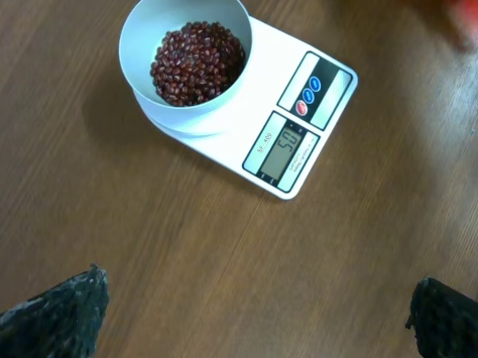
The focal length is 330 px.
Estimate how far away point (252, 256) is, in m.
0.339
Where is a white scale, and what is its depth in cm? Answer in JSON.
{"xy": [289, 101], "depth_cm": 33.7}
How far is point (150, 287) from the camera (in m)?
0.343
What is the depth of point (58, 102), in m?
0.380
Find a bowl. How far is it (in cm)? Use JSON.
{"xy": [161, 13], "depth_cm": 31.1}
